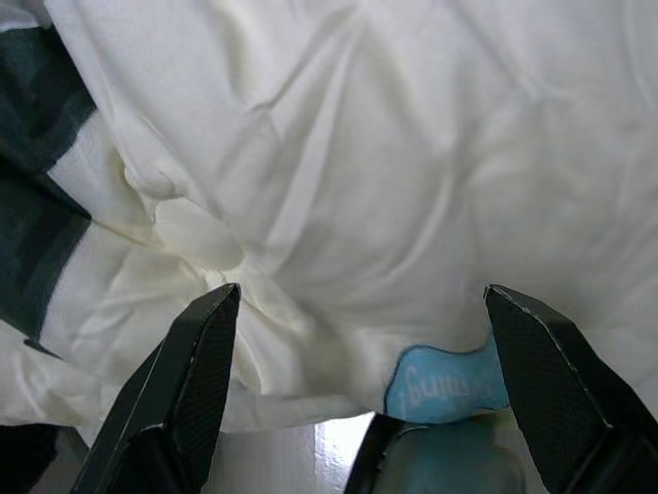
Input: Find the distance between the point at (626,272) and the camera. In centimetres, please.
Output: 16.1
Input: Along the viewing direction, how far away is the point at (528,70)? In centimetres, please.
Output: 11.7
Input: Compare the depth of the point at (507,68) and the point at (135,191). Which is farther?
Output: point at (135,191)
